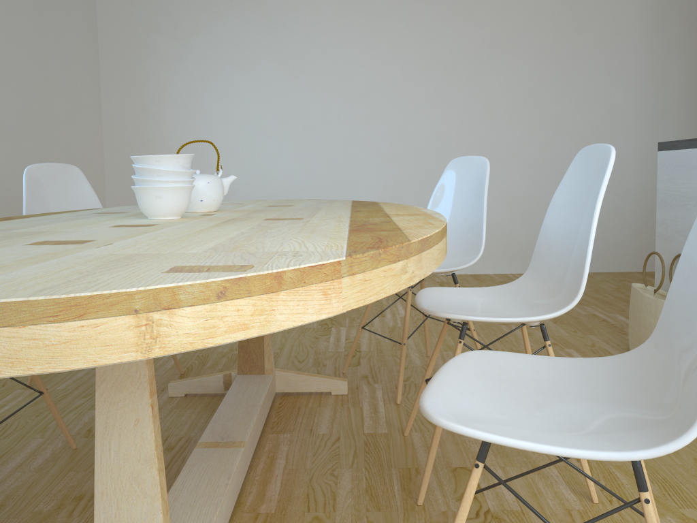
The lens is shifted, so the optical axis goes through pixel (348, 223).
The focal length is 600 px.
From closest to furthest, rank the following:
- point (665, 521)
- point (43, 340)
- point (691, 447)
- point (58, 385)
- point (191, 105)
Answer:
point (43, 340), point (665, 521), point (691, 447), point (58, 385), point (191, 105)

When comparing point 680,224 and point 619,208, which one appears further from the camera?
point 619,208

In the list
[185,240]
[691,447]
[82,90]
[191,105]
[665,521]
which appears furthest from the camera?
[191,105]

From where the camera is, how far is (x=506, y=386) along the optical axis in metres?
1.05

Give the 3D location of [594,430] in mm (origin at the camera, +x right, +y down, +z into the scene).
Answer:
(356, 300, 872)

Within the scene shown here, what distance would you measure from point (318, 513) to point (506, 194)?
3812 millimetres

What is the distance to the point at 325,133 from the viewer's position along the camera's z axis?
16.0 feet

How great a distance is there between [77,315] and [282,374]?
1.81 meters

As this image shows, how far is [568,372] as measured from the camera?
1098 mm

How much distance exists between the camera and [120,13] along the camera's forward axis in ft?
15.8

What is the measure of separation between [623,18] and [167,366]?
170 inches

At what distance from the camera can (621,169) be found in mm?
4890

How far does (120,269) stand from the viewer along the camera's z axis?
0.67 m

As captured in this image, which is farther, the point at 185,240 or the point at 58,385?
the point at 58,385

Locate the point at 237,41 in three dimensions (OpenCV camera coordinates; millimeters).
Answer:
(-894, -1458, 4840)

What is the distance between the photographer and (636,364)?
3.51 feet

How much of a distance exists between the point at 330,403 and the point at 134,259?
159 centimetres

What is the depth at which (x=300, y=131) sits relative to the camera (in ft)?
16.0

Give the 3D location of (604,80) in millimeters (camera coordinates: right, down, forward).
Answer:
(2051, -1145, 4834)

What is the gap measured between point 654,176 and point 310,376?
3830mm

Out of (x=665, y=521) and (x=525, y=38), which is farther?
(x=525, y=38)

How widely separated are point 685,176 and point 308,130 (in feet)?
9.92

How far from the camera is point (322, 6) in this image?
15.8 ft
